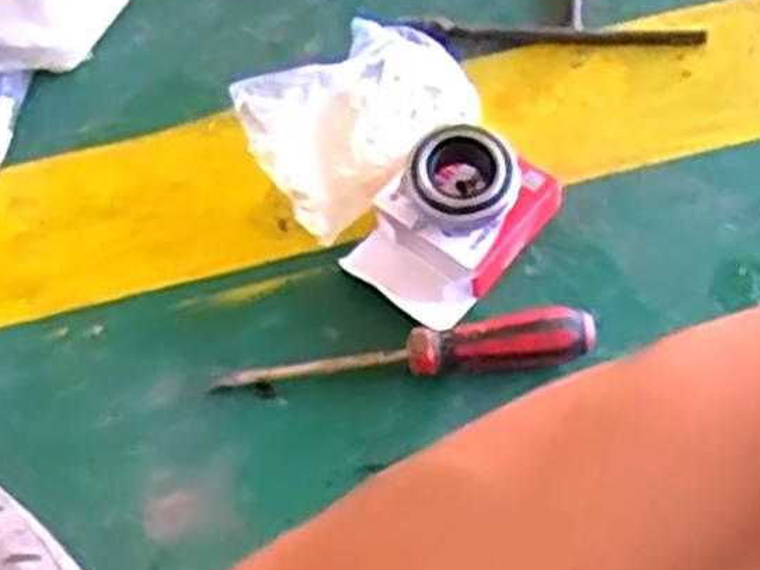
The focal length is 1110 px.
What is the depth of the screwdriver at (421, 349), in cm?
64.9
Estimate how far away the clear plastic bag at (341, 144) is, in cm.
72.6
